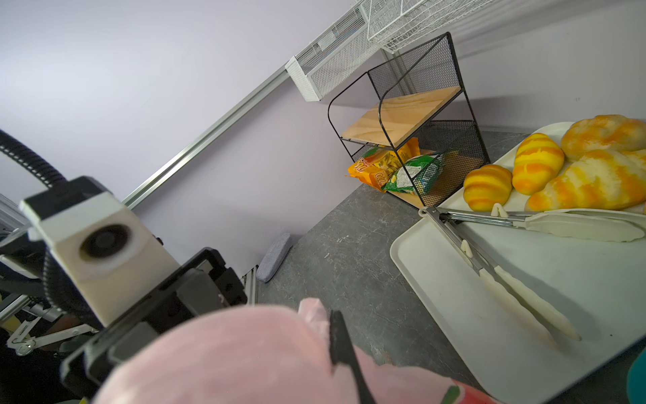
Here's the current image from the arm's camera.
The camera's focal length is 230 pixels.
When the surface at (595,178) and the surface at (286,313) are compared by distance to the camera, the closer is the surface at (286,313).
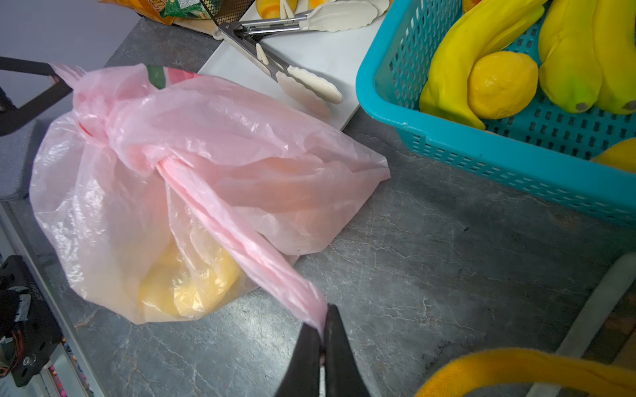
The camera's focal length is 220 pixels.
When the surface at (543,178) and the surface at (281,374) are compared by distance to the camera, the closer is the surface at (543,178).
